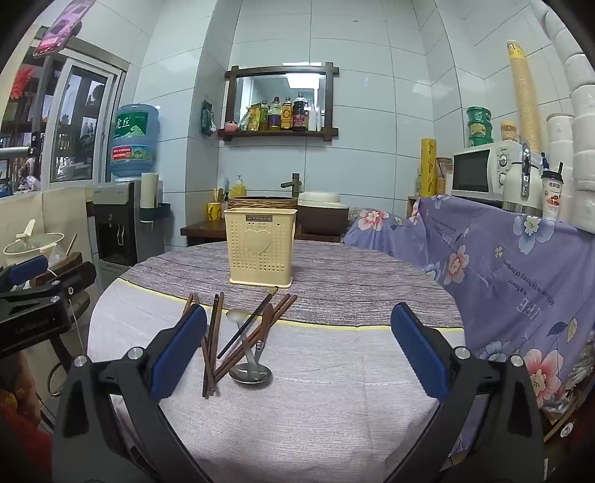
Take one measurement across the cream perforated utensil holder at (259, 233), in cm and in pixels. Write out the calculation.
Actual size ≈ 13.2 cm
Edges: (227, 246), (292, 248)
Size in pixels = sqrt((292 - 227)^2 + (248 - 246)^2) = 65 px
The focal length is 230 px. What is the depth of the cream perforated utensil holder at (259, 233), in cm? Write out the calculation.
Distance = focal length * actual size / size in pixels = 230 * 13.2 / 65 = 46.7 cm
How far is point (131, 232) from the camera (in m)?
0.87
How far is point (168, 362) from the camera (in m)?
0.06
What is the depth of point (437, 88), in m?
1.07
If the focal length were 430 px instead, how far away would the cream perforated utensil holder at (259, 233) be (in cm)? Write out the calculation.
Distance = focal length * actual size / size in pixels = 430 * 13.2 / 65 = 87.3 cm
